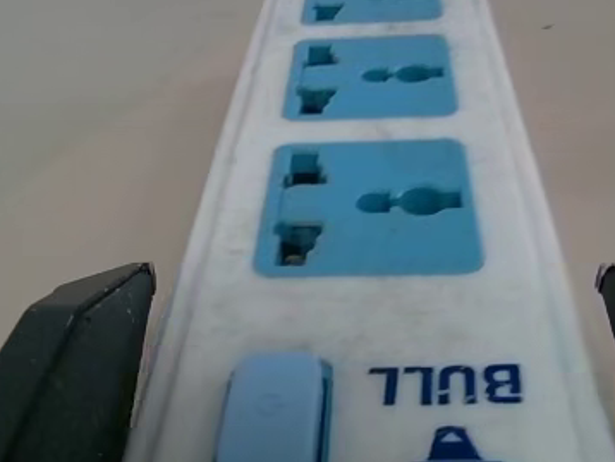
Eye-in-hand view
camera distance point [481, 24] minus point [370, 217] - 4.4 centimeters
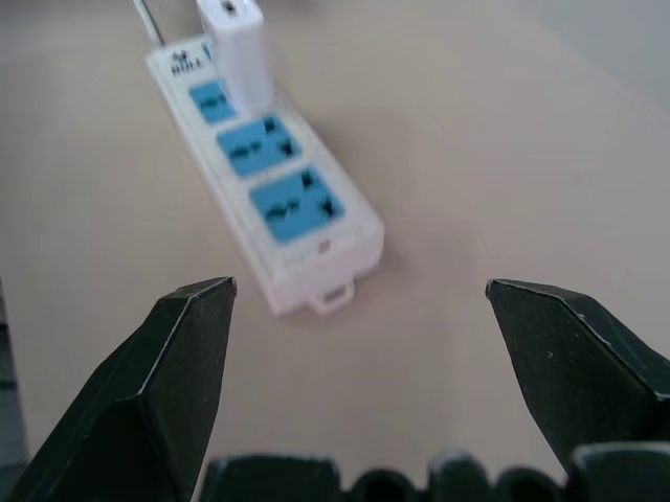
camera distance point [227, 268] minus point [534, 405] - 12.2 centimeters
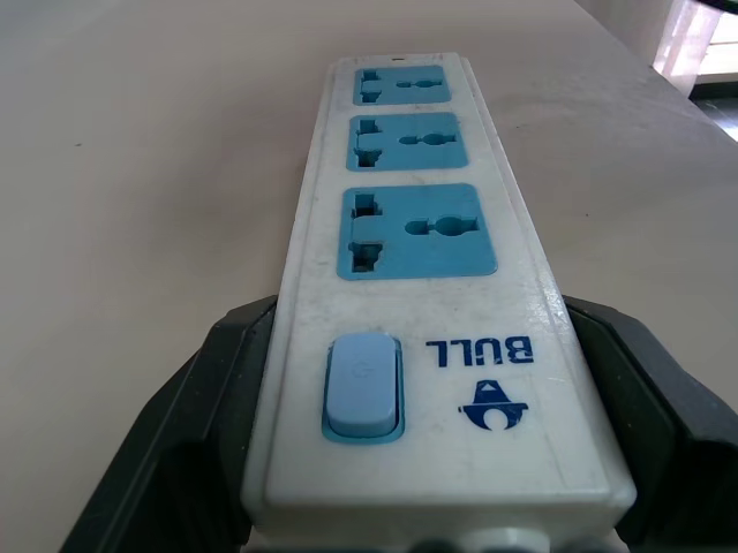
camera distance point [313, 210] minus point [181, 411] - 5.0 centimeters
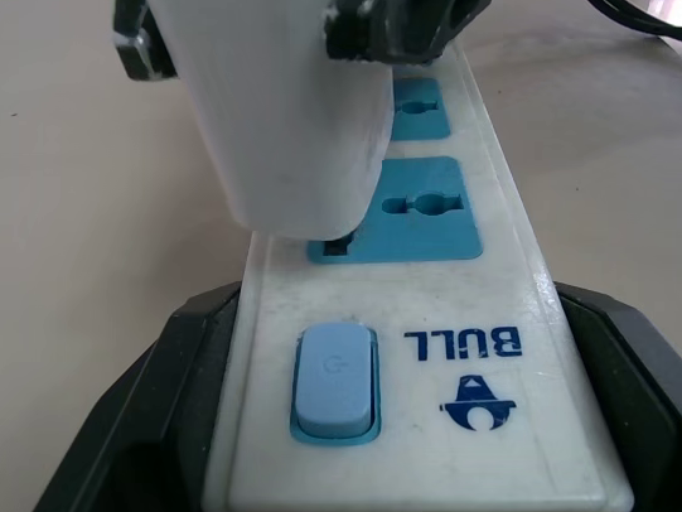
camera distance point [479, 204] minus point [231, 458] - 3.5 centimeters
